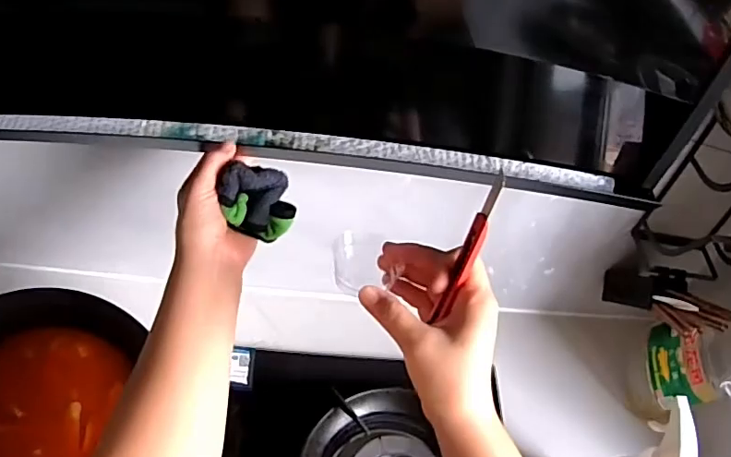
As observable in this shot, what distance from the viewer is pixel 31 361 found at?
22.07 inches

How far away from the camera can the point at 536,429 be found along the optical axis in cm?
77.7

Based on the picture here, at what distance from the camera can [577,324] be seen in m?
0.863

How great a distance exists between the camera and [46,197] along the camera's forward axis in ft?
2.436

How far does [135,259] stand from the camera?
0.820 m

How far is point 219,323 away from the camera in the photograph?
0.426 meters

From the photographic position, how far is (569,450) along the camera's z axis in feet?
2.463

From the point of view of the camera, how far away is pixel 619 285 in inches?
33.17

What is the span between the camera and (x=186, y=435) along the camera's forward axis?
1.174 ft
